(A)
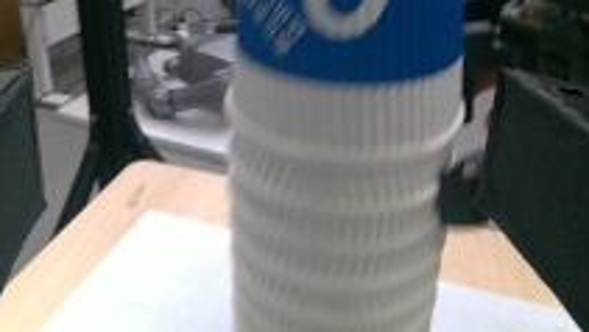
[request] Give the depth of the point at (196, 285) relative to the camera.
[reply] 53.8 cm
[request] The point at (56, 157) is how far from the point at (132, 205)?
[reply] 147.9 cm
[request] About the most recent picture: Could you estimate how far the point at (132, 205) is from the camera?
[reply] 63.3 cm
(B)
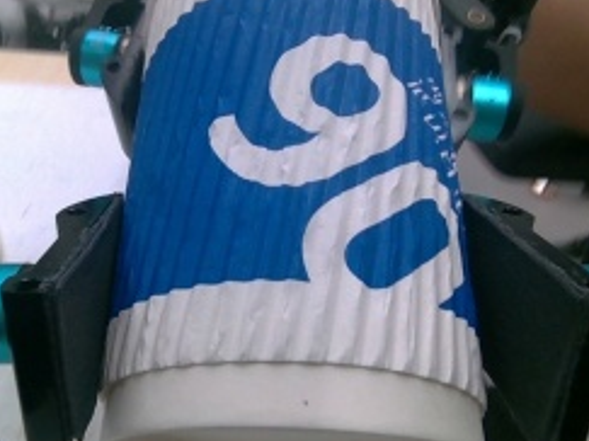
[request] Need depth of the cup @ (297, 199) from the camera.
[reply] 8.0 cm
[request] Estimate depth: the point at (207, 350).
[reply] 7.3 cm
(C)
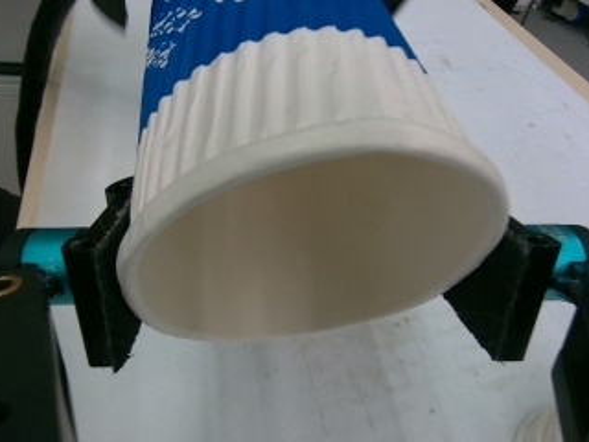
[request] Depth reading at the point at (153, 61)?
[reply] 9.1 cm
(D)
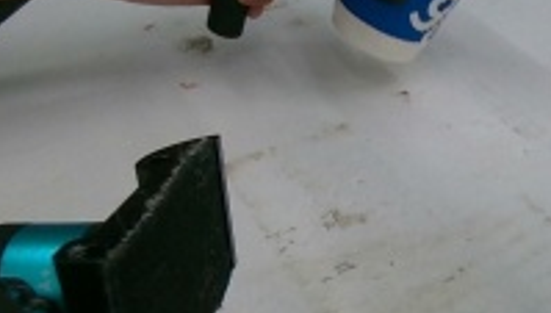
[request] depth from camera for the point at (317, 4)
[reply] 48.7 cm
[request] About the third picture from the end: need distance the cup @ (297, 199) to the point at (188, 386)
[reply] 3.2 cm
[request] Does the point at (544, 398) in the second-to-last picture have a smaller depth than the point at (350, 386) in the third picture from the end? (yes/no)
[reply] No
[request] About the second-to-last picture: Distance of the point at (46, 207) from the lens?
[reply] 23.4 cm
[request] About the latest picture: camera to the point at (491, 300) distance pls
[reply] 23.5 cm
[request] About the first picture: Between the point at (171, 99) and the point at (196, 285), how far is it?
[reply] 155.6 cm
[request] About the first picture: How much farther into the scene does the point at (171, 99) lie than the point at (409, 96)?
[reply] 185.1 cm
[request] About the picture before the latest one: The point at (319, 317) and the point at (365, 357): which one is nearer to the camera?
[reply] The point at (319, 317)
